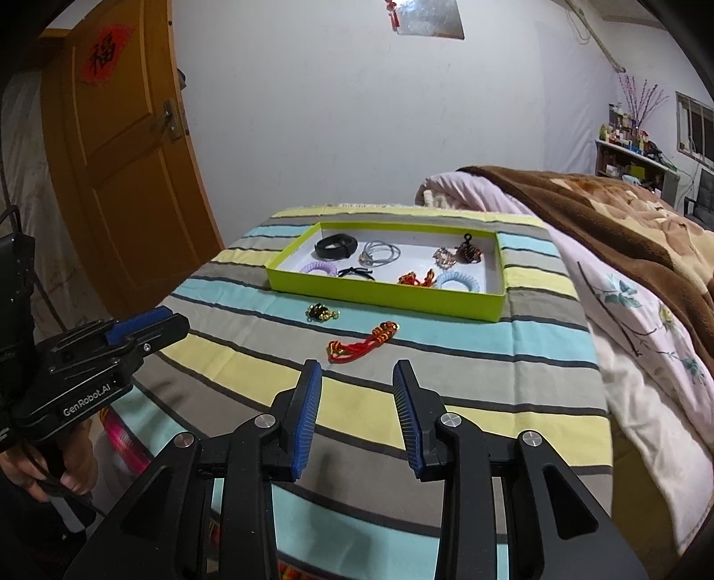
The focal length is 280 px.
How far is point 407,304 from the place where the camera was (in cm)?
27.9

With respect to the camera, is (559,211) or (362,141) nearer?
(559,211)

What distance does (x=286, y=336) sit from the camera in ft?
0.917

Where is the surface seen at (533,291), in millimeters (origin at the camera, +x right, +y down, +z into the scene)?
(206, -9, 269)

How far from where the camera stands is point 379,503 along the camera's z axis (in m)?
0.140

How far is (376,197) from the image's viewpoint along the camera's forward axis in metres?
1.406

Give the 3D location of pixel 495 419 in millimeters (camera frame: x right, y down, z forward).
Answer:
(105, 90, 173)

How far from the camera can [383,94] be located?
1.080 metres

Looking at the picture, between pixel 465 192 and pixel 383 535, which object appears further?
pixel 465 192

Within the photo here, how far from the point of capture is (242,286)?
0.372 meters

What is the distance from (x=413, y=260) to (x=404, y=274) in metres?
0.033

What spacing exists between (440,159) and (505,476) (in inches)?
61.15

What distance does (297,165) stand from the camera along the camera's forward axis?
4.082 ft

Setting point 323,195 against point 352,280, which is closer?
point 352,280

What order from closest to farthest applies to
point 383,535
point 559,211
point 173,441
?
point 173,441, point 383,535, point 559,211

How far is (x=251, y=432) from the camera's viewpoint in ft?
0.235

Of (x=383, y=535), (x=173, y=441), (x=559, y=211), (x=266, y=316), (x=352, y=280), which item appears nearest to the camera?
(x=173, y=441)

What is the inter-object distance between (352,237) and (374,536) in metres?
0.363

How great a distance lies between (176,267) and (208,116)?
0.780 meters

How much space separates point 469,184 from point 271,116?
1012mm

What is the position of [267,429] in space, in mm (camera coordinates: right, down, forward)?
(-26, 39, 74)

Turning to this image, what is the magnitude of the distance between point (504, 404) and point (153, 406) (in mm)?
326

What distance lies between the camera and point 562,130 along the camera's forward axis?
1.212m
